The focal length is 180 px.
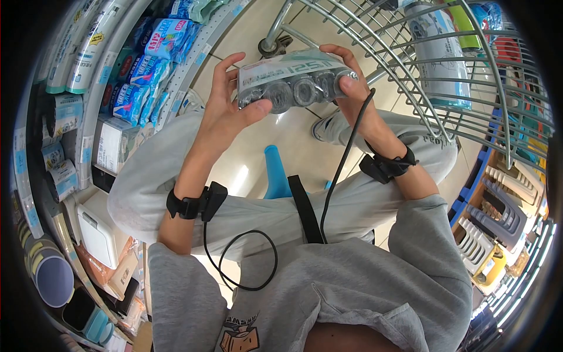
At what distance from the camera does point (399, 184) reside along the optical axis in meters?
0.31

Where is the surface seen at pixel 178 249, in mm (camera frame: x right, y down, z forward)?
(-176, 117, 244)

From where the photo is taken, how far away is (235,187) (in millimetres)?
777

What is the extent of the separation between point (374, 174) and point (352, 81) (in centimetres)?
21.0

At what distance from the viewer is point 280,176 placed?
588 millimetres

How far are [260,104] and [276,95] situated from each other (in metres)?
0.02

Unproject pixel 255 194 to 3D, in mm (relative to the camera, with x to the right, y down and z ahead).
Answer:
(-136, 74, 796)

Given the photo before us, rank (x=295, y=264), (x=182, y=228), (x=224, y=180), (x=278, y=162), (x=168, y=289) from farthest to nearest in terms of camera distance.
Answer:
1. (x=224, y=180)
2. (x=278, y=162)
3. (x=295, y=264)
4. (x=182, y=228)
5. (x=168, y=289)

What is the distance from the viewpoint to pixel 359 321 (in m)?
0.13

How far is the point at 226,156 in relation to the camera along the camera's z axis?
72.7 centimetres

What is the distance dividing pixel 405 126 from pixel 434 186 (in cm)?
16.8

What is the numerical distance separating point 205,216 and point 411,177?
1.220 ft

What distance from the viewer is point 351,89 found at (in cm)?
17.3

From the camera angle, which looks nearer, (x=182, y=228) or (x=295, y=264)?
(x=182, y=228)

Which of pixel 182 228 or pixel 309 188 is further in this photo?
pixel 309 188

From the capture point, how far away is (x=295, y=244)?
0.38 m

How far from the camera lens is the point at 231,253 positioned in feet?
1.20

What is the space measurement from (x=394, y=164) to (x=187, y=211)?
340 mm

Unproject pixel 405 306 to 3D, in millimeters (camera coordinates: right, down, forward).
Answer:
(117, 125, 113)

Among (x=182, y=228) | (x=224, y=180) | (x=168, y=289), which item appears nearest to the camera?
(x=168, y=289)

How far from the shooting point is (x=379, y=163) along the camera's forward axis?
1.003 feet

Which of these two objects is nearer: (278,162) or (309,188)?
(278,162)

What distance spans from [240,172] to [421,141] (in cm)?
66.6
